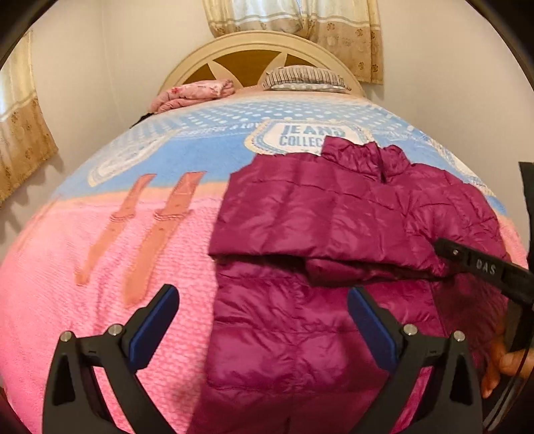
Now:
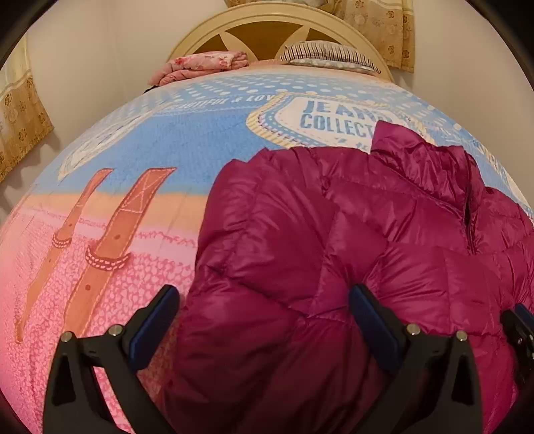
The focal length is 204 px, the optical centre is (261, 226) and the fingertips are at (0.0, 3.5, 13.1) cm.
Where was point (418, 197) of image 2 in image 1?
[345, 172]
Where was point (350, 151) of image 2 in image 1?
[304, 154]
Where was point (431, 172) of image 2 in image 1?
[354, 159]
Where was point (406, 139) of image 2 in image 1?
[339, 144]
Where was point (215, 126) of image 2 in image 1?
[223, 146]
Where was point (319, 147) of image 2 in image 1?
[285, 153]
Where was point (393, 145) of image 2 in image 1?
[331, 148]
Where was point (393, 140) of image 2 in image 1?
[332, 146]
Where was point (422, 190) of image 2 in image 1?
[349, 170]
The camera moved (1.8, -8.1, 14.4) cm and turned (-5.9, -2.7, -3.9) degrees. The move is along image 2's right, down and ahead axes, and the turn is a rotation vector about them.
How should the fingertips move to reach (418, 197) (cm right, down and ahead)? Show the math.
Same point in image 1: (345, 172)
Lens distortion: too large to triangulate
Depth by eye ≈ 13.4 cm
Right of the camera ≈ 13.5 cm
Down from the camera ≈ -2.5 cm
From the fingertips = (right, down, depth) - fingertips = (13.5, -2.5, 13.4) - (0.0, 3.5, 13.1) = (13.5, -6.0, 0.3) cm
Would closing now pinch that exact spot? no
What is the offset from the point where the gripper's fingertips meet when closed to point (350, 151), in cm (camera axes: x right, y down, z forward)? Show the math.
Same point in image 1: (304, 154)
Lens distortion: too large to triangulate
Depth by eye ≈ 15.4 cm
Right of the camera ≈ 7.7 cm
Down from the camera ≈ -6.5 cm
From the fingertips = (right, down, depth) - fingertips = (7.7, -6.5, 15.4) - (0.0, 3.5, 13.1) = (7.7, -10.0, 2.3) cm
Would closing now pinch that exact spot? no
